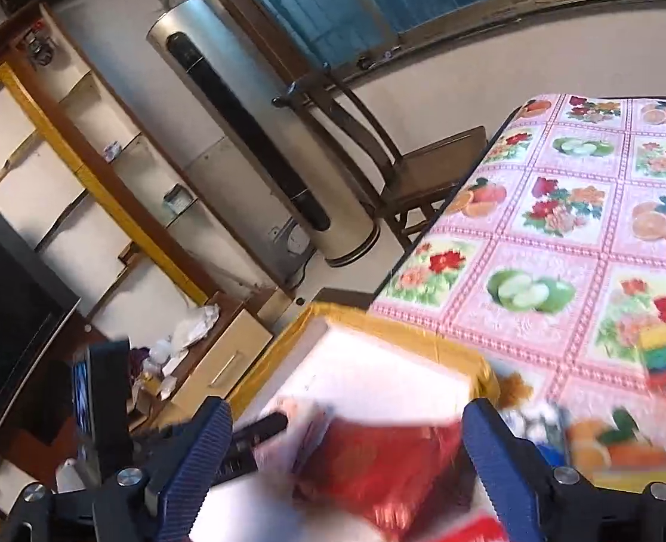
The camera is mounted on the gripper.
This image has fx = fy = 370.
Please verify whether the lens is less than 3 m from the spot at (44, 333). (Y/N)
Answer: Y
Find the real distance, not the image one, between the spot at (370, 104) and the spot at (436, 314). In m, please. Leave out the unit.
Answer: 1.55
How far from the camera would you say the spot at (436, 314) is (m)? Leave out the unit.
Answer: 0.34
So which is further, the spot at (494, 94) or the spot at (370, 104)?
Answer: spot at (370, 104)
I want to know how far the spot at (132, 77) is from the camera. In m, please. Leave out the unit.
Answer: 1.57
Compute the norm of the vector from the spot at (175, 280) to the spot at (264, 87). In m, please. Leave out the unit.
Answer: 1.12
